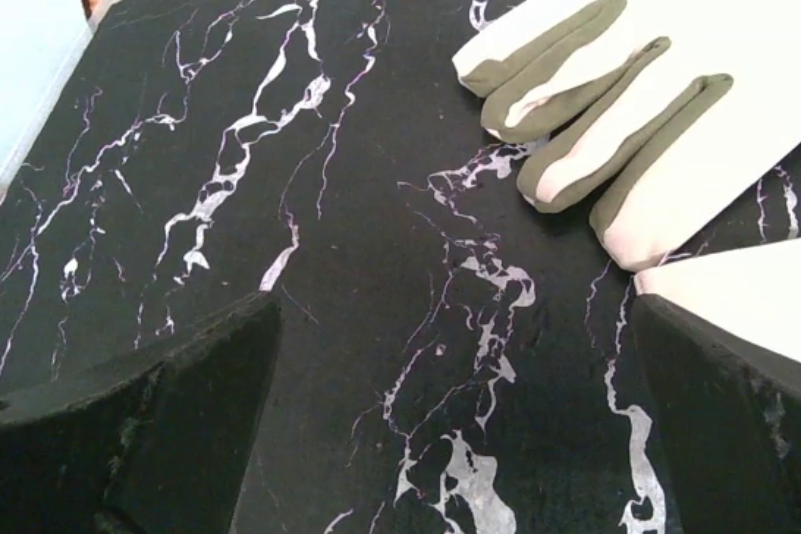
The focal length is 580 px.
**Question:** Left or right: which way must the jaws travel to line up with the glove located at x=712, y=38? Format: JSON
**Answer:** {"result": "right"}

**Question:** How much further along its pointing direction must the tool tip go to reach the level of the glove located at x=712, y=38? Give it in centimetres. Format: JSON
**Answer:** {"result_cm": 13.3}

